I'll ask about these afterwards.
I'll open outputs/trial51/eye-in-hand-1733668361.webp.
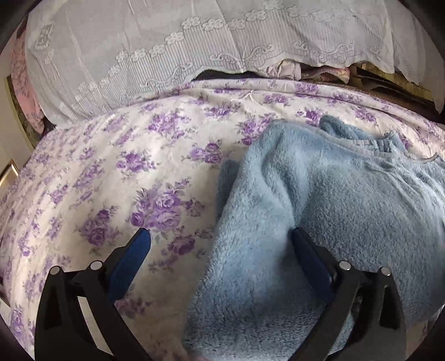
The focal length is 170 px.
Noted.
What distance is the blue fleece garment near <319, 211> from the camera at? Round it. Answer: 10 cm
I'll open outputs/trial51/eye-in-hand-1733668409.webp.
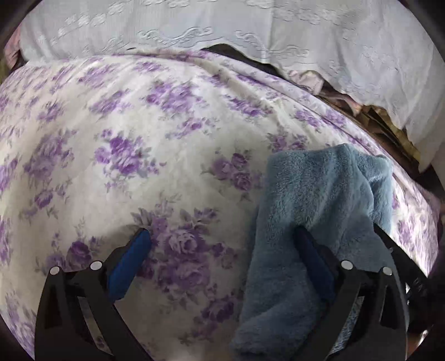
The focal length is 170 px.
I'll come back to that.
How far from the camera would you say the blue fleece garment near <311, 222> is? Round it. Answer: 10 cm
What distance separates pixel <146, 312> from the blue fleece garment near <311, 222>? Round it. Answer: 12 cm
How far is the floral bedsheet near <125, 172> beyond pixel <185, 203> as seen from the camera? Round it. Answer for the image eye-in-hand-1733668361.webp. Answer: 3 cm
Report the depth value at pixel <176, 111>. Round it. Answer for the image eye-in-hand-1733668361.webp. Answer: 28 cm
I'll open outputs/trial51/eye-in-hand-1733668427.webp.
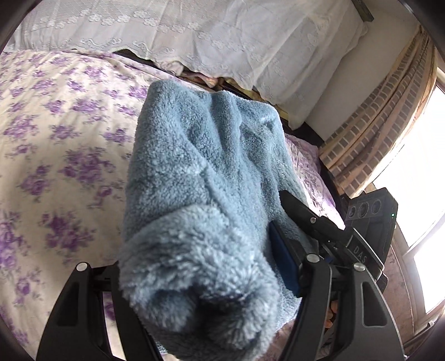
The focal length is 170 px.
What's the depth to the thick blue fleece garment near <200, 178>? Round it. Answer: 8 cm
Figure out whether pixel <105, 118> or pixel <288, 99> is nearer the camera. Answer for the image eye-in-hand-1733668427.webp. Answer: Pixel <105, 118>
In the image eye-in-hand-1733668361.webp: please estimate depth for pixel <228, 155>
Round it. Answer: 20 cm
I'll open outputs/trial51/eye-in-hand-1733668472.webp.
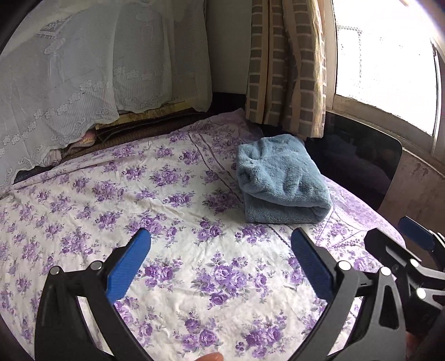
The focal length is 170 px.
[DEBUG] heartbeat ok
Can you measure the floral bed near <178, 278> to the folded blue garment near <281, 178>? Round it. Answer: 23 cm
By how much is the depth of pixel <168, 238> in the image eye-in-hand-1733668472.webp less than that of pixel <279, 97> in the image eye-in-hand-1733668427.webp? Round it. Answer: 48 cm
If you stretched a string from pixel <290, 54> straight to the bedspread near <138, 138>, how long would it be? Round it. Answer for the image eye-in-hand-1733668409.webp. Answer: 37 cm
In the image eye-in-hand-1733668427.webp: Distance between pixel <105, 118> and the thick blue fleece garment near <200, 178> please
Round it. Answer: 28 cm
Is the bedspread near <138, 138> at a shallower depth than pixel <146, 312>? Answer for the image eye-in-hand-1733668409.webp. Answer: No
